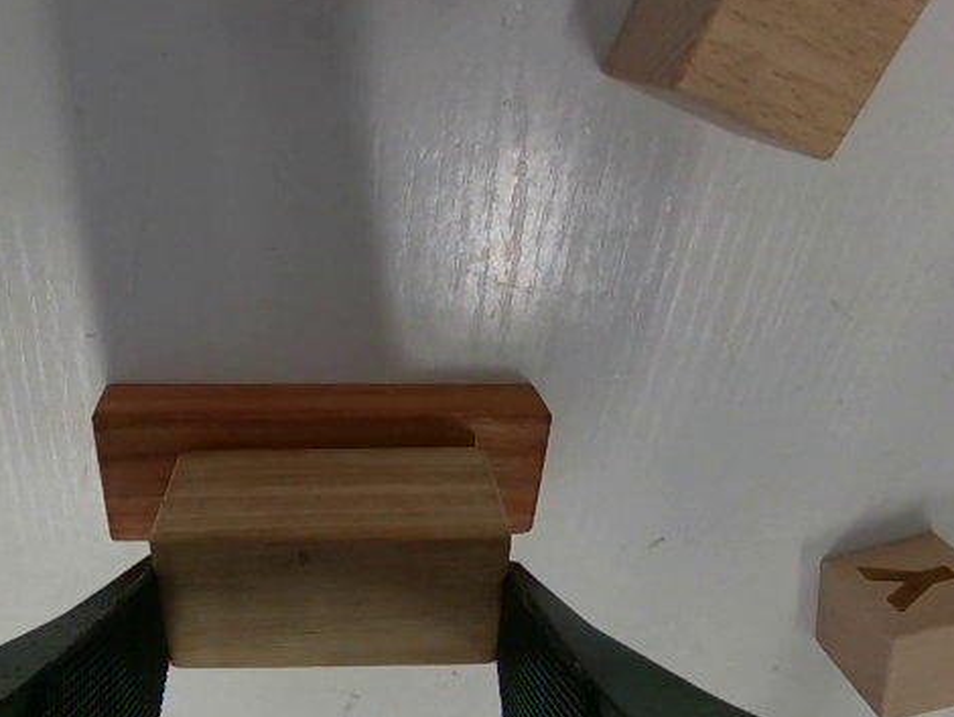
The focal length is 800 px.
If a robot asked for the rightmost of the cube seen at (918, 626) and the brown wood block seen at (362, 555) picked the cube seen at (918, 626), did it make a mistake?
no
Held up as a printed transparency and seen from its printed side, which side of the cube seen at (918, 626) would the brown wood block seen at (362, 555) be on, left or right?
left
